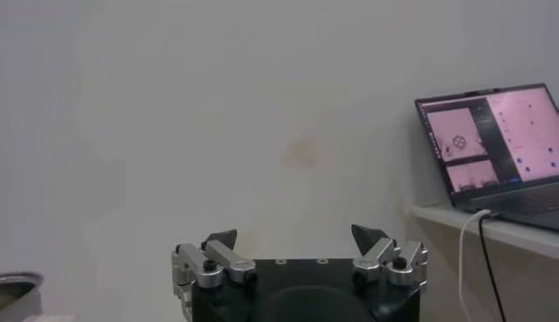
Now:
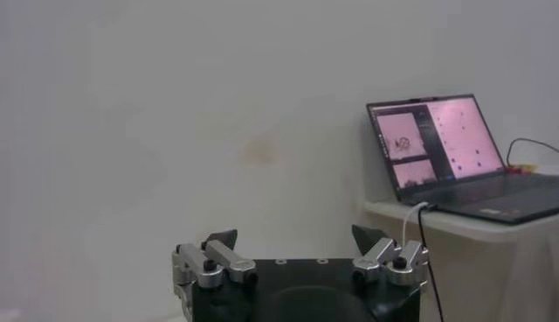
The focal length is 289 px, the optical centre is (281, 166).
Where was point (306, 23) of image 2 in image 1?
[347, 16]
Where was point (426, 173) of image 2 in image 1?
[486, 176]
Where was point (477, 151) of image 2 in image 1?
[550, 150]
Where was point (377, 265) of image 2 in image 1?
on the gripper
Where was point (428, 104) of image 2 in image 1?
[487, 97]
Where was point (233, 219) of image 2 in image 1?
[273, 223]
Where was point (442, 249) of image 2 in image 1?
[504, 260]
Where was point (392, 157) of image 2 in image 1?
[445, 157]
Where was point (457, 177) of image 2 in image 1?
[524, 179]
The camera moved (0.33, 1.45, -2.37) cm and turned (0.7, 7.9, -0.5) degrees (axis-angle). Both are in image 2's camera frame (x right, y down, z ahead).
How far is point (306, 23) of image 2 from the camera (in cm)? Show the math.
Match in image 1: (347, 16)
Lens distortion: small
Without the rotation = (347, 16) rotated by (-0.7, -7.9, 0.5) degrees = (307, 24)
Parallax in x = 307 - 306 = 1 px, too small to triangulate
Depth by eye ≈ 70.4 cm
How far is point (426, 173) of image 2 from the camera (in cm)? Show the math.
Match in image 1: (486, 176)
Lens distortion: small
Without the rotation = (486, 176) rotated by (-0.7, -7.9, 0.5) degrees = (431, 180)
Parallax in y = 180 - 173 = 7 px, too small to triangulate
Depth by eye ≈ 70.3 cm
